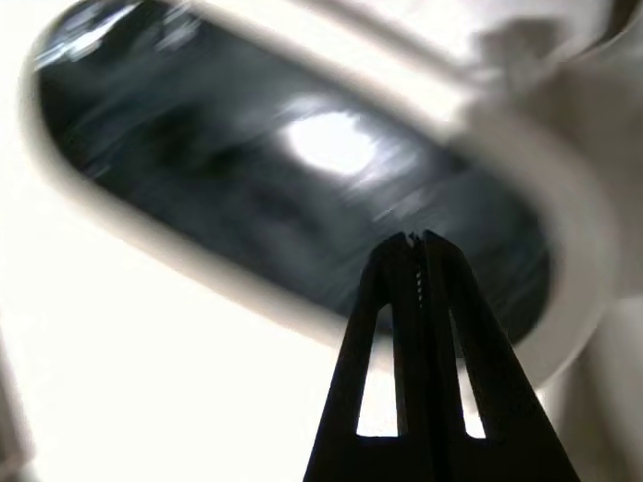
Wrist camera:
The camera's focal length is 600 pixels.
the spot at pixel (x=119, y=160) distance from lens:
35.0 cm
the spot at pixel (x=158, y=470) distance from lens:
67.3 cm
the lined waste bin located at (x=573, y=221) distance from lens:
30.5 cm
